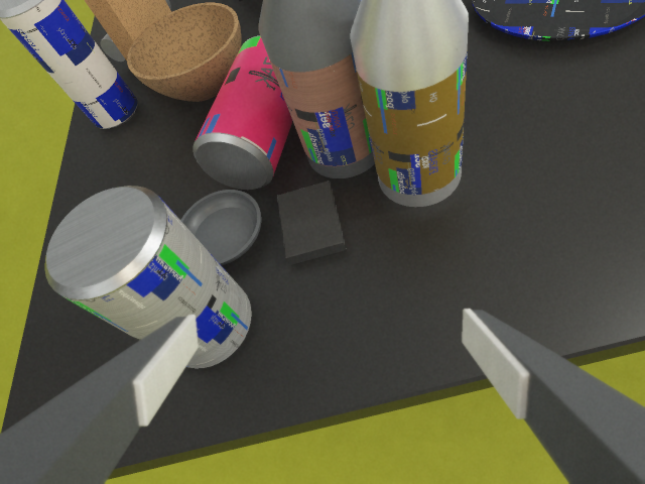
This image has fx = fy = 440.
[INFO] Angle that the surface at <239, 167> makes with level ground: 90°
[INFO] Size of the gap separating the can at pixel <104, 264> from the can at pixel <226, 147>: 85 millimeters
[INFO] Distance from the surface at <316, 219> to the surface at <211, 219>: 95 millimeters
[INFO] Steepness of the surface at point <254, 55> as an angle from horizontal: 4°
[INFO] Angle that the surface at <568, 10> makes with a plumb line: 90°
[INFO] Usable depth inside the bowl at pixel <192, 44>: 48 millimeters
